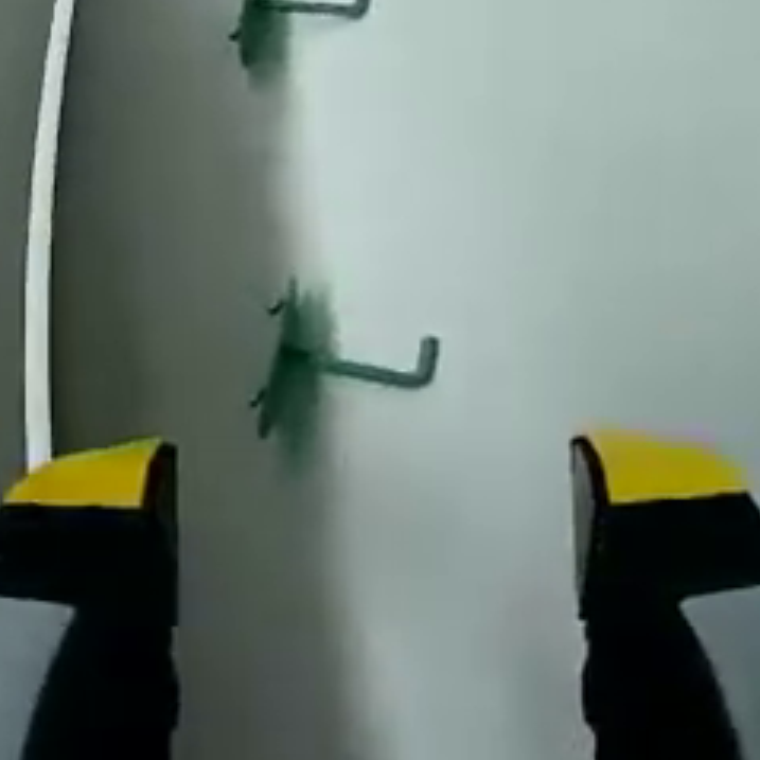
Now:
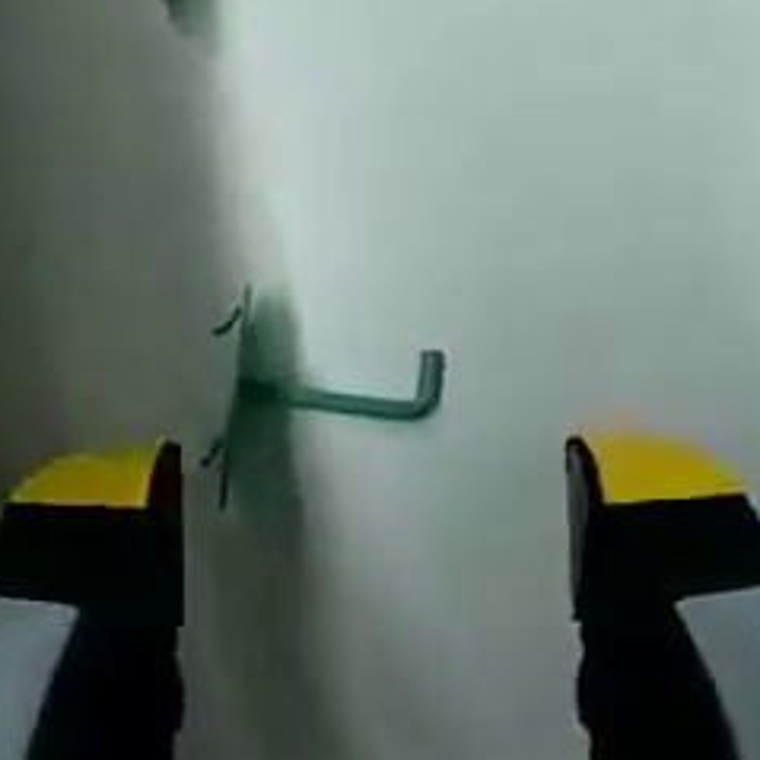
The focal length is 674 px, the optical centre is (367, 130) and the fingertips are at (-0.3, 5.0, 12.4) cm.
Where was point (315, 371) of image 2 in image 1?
[343, 346]
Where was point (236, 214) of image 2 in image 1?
[293, 228]
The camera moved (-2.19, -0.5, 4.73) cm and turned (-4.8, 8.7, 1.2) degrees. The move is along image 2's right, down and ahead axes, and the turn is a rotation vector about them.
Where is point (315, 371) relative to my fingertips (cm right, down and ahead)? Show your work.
In image 1: (343, 346)
Lens distortion: small
With the camera's turn undone = (343, 346) rotated by (4.8, -8.7, -1.2) degrees = (245, 290)
Parallax in y = 290 - 371 = -81 px
Pixels from centre = 290 - 130 = 160 px
Depth = (focal length * move down - pixels from centre * move ahead) / parallax = (674 * (-0.5) - 160 * 4.73) / (-81) = (-337 - 756.8) / (-81) = -1093.8 / (-81) = 13.5 cm
Right of the camera ~ -1.1 cm
Down from the camera ~ 5.1 cm
From the fingertips = (right, down, depth) - fingertips = (-1.1, 5.1, 13.5) - (-0.3, 5.0, 12.4) = (-0.8, 0.1, 1.1) cm
Between the fingers? maybe
